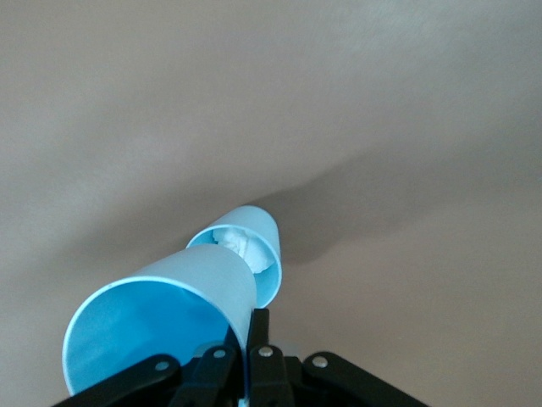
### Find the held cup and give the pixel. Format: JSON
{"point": [160, 326]}

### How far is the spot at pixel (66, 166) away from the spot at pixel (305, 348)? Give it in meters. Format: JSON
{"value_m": 0.309}

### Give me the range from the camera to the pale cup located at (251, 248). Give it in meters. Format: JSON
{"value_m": 0.266}

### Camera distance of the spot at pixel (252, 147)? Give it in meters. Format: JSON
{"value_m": 0.298}

